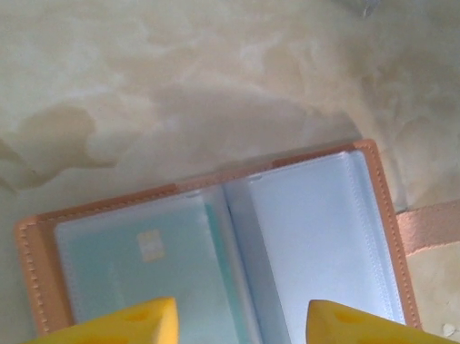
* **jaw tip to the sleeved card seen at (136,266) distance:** 5 centimetres.
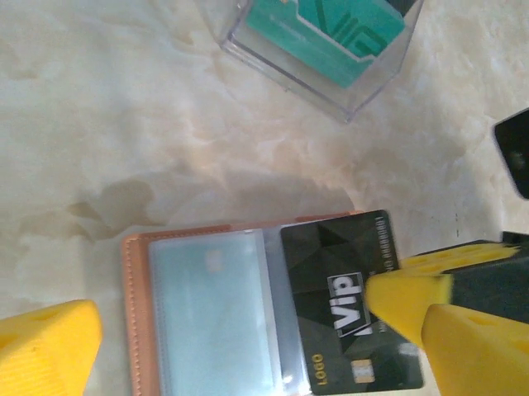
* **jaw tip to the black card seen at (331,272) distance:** 7 centimetres.
